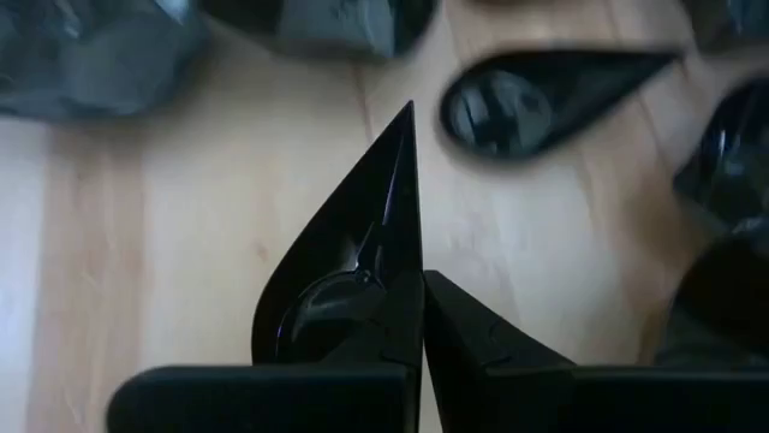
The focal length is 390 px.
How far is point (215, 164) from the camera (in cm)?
15.8
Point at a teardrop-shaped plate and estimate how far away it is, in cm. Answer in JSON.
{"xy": [530, 96], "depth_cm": 16.4}
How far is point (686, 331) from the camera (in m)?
0.122
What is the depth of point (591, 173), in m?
0.159
